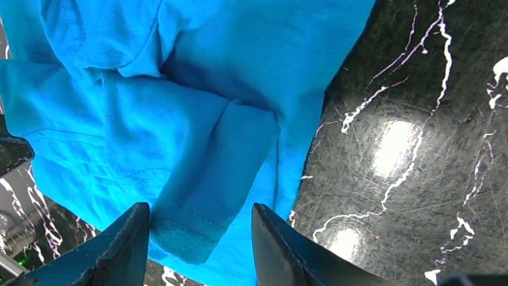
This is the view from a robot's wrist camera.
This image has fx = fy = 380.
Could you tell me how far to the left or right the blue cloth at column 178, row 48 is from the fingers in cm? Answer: left: 0.9
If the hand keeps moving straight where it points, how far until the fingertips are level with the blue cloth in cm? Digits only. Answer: 5.9
